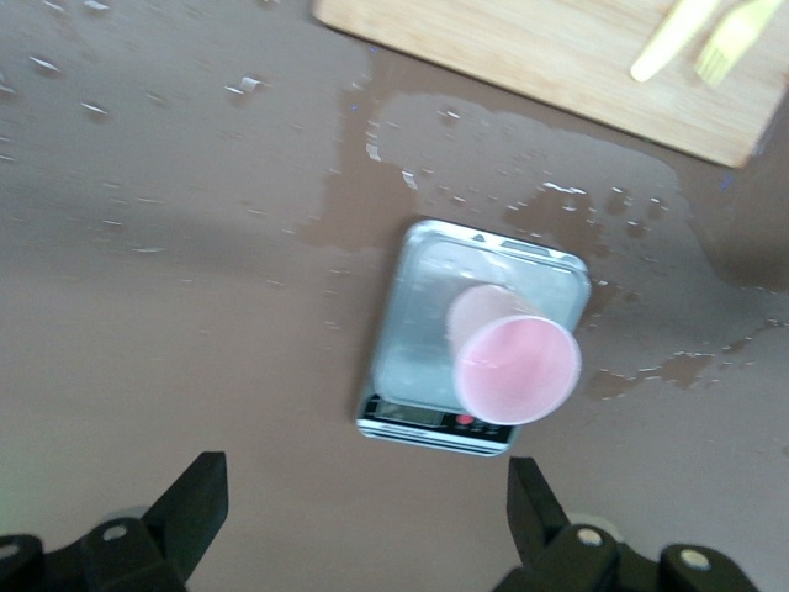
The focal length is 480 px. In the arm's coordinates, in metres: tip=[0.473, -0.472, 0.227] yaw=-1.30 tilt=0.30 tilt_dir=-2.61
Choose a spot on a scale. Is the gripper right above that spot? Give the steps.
Scale: pixel (409, 406)
Going straight down, the gripper lands at: (361, 268)
Gap right in the picture ≈ 0.037 m
Gap up in the picture ≈ -0.121 m
Picture right, in the arm's axes = (cos(yaw), sin(yaw)) = (cos(-1.30), sin(-1.30)) = (0.267, -0.964)
Picture up, in the arm's axes = (-sin(yaw), cos(yaw)) = (0.964, 0.267)
Move = gap right * picture right + gap up * picture up = 0.037 * (0.267, -0.964) + (-0.121) * (0.964, 0.267) = (-0.107, -0.068) m
Target = tip + move = (0.473, -0.472) + (-0.107, -0.068) = (0.366, -0.540) m
Length of the move = sqrt((-0.107)^2 + (-0.068)^2) = 0.127 m
Lined up (within 0.02 m)? 0.127 >= 0.02, so no
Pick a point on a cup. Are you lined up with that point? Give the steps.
Cup: pixel (515, 370)
Going straight down, the gripper lands at: (361, 268)
Gap right in the picture ≈ 0.104 m
Gap up in the picture ≈ -0.050 m
Picture right, in the arm's axes = (cos(yaw), sin(yaw)) = (cos(-1.30), sin(-1.30)) = (0.267, -0.964)
Picture up, in the arm's axes = (-sin(yaw), cos(yaw)) = (0.964, 0.267)
Move = gap right * picture right + gap up * picture up = 0.104 * (0.267, -0.964) + (-0.050) * (0.964, 0.267) = (-0.020, -0.114) m
Target = tip + move = (0.473, -0.472) + (-0.020, -0.114) = (0.453, -0.586) m
Length of the move = sqrt((-0.020)^2 + (-0.114)^2) = 0.116 m
Lined up (within 0.02 m)? 0.116 >= 0.02, so no
